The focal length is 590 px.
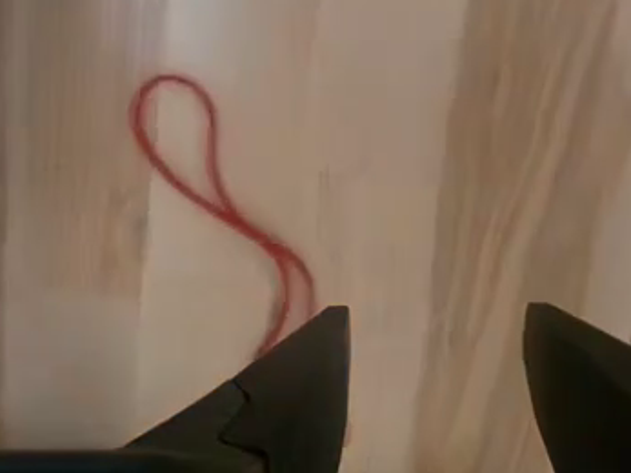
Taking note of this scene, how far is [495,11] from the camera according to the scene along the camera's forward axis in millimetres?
175

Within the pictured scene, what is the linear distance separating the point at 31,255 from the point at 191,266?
5.1cm

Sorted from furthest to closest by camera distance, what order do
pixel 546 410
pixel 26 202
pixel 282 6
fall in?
pixel 26 202 > pixel 282 6 > pixel 546 410

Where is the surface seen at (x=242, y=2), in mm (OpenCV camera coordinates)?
(-21, -69, 177)

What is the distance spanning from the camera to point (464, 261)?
0.660ft

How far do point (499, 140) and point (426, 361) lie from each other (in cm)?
8.4

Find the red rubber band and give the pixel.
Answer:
(222, 208)

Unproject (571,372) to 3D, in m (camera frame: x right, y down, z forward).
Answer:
(0.037, 0.020, 0.081)

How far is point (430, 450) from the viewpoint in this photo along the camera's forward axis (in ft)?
0.742

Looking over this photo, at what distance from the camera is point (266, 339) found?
0.694ft

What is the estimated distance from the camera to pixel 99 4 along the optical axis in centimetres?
17.8

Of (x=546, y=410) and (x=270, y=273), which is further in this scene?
(x=270, y=273)

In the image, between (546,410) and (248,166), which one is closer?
(546,410)

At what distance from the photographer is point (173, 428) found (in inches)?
2.55

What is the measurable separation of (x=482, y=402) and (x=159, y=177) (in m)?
0.142

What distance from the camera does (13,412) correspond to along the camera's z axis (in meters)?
0.222

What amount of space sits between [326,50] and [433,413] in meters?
0.137

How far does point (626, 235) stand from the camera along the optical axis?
0.197 m
